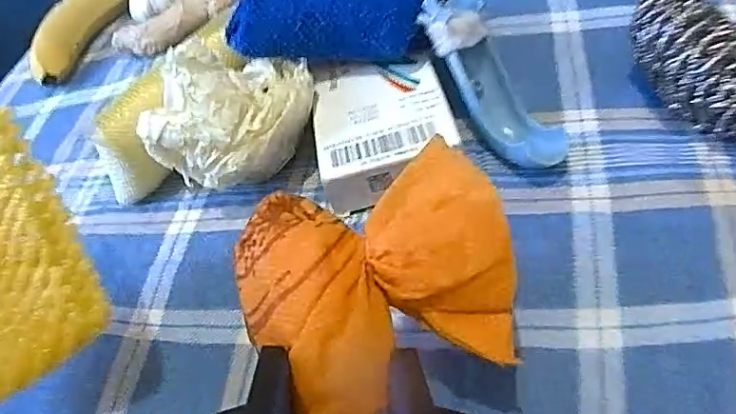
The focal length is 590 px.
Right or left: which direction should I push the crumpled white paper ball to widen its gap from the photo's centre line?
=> left
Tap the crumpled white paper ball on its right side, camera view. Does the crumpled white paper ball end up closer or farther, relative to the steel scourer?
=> farther
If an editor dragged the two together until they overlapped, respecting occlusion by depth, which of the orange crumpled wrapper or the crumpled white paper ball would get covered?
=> the crumpled white paper ball
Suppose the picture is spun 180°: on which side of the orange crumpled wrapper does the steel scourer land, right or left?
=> left
